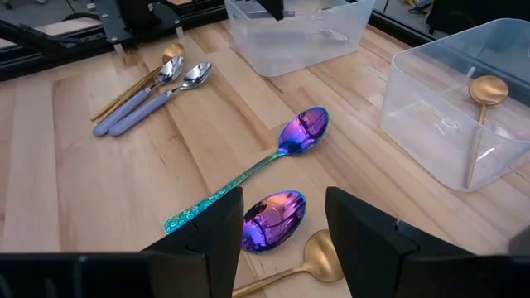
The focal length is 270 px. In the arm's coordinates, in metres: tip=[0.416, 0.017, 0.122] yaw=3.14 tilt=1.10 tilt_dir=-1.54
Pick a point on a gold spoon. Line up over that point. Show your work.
Gold spoon: pixel (308, 258)
Spot straight below the gripper: (287, 289)
Error right in the picture ≈ 0.017 m
Error up in the picture ≈ 0.020 m
Picture right, in the arm's axes = (cos(yaw), sin(yaw)) = (cos(3.14), sin(3.14)) = (-1.000, 0.002)
Picture up, in the arm's axes = (-sin(yaw), cos(yaw)) = (-0.002, -1.000)
Move = error right × picture right + error up × picture up = 0.017 × (-1.000, 0.002) + 0.020 × (-0.002, -1.000) = (-0.017, -0.020) m
Target = tip + move = (0.416, 0.017) + (-0.017, -0.020) = (0.399, -0.003) m
Length of the move = √((-0.017)² + (-0.020)²) = 0.026 m
Lined up already (within 0.02 m)? 0.026 ≥ 0.02, so no
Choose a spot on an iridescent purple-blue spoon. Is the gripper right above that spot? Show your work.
Iridescent purple-blue spoon: pixel (273, 221)
Spot straight below the gripper: (287, 289)
Error right in the picture ≈ -0.009 m
Error up in the picture ≈ 0.044 m
Picture right, in the arm's axes = (cos(yaw), sin(yaw)) = (cos(3.14), sin(3.14)) = (-1.000, 0.002)
Picture up, in the arm's axes = (-sin(yaw), cos(yaw)) = (-0.002, -1.000)
Move = error right × picture right + error up × picture up = -0.009 × (-1.000, 0.002) + 0.044 × (-0.002, -1.000) = (0.009, -0.044) m
Target = tip + move = (0.416, 0.017) + (0.009, -0.044) = (0.425, -0.027) m
Length of the move = √(0.009² + (-0.044)²) = 0.045 m
Lined up (within 0.02 m)? 0.045 ≥ 0.02, so no
